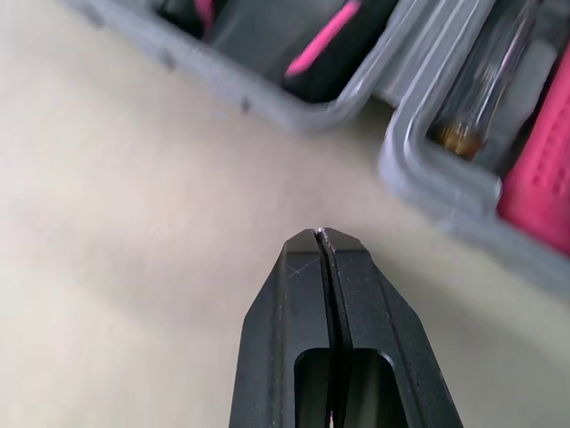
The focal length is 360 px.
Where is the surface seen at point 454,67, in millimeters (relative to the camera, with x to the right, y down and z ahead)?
(47, -41, 100)

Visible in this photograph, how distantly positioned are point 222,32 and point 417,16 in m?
0.056

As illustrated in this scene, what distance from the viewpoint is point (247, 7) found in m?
0.105

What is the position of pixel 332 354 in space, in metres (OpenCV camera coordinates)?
(0.008, 0.023, 0.059)

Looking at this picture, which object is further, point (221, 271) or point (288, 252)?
point (221, 271)

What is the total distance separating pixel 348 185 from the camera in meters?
0.110

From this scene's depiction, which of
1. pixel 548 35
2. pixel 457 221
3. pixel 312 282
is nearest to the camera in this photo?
pixel 312 282

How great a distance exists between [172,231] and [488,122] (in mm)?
99

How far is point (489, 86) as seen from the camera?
107mm

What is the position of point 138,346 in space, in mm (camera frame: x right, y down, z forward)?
(-40, 36, 98)

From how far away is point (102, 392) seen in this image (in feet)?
0.311

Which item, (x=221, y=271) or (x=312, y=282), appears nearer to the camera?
(x=312, y=282)

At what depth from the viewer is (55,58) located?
103mm

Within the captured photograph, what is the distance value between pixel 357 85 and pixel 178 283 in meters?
0.074

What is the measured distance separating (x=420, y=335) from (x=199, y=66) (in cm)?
8.5

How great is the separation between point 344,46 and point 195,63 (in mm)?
41

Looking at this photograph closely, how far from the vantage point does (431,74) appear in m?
0.097

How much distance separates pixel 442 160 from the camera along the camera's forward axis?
93 mm

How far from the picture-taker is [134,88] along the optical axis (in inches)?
4.18

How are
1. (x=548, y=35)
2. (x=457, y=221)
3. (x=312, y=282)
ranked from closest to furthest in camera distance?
1. (x=312, y=282)
2. (x=457, y=221)
3. (x=548, y=35)

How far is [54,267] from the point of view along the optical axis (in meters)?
0.104

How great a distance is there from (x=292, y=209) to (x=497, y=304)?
6.5 centimetres

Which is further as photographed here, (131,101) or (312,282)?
(131,101)
